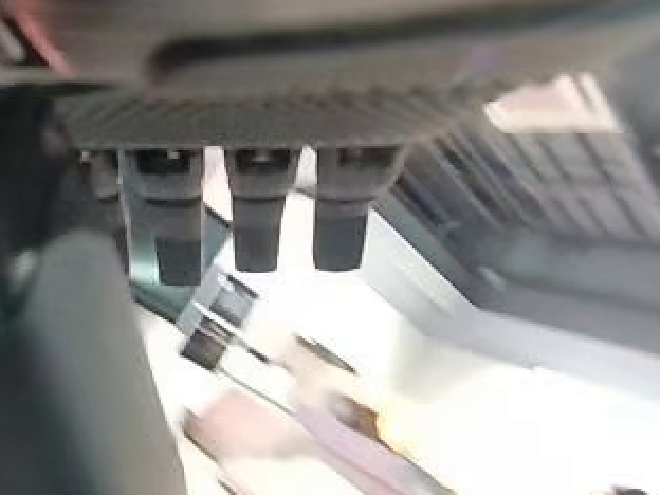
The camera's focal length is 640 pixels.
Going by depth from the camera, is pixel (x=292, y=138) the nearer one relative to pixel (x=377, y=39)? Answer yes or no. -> no
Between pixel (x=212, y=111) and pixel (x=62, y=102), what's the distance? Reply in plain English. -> roughly 0.017 meters
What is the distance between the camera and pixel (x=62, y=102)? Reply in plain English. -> I'd estimate 0.066 meters.
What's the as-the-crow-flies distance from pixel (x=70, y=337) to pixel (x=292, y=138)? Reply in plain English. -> Approximately 0.037 meters.
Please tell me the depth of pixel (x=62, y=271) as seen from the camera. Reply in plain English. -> Somewhere near 0.067 meters.
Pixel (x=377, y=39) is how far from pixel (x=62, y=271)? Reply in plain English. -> Approximately 0.039 meters.
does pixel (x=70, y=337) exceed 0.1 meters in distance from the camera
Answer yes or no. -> no
